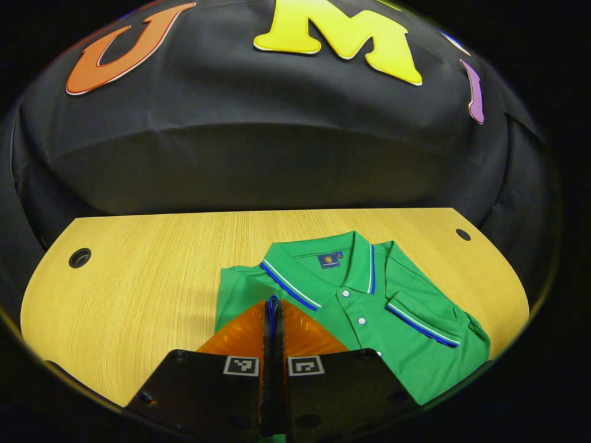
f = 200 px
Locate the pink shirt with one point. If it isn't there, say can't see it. can't see it
Is a wooden table in the frame? Yes
